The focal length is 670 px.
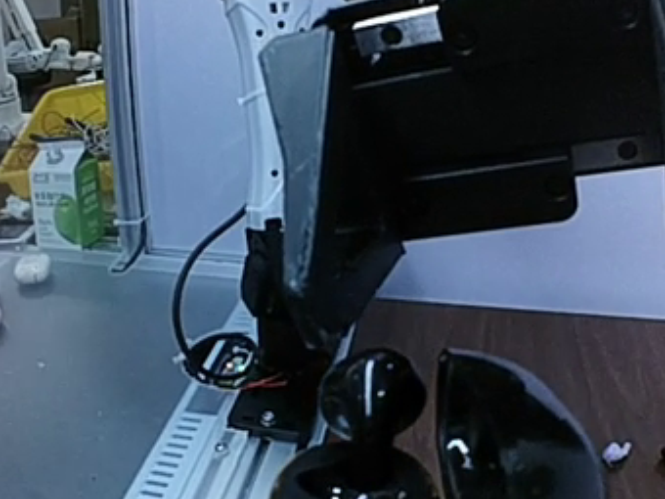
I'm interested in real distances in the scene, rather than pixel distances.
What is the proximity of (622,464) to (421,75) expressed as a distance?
0.43 metres

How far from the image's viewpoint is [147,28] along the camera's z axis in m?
0.70

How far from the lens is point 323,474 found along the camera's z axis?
8.7cm

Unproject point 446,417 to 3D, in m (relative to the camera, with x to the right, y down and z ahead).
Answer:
(0.017, 0.025, 0.094)

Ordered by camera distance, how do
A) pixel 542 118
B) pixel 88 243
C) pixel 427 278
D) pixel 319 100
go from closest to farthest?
pixel 319 100 → pixel 542 118 → pixel 427 278 → pixel 88 243

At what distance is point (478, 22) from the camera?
0.15 m

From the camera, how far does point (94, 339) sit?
63.2 cm

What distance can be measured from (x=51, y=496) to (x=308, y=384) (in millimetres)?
230

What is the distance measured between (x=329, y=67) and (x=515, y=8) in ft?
0.15

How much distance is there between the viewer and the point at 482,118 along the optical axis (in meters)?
0.17

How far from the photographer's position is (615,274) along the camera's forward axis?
70.3 cm

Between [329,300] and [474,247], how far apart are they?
0.61m

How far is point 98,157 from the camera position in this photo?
81.6 centimetres

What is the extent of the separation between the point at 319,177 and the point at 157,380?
1.602 ft

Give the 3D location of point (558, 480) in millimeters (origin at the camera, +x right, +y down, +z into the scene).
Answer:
(29, 29, 78)

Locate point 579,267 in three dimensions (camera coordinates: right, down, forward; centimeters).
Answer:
(27.6, 1.9, 70.7)

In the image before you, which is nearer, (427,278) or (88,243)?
(427,278)

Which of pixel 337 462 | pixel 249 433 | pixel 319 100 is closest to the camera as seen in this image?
pixel 337 462

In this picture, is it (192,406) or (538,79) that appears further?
(192,406)

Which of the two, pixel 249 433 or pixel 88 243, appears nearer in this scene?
pixel 249 433

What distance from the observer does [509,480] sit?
7.9 centimetres

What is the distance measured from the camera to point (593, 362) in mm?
607

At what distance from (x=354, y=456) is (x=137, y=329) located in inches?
23.62
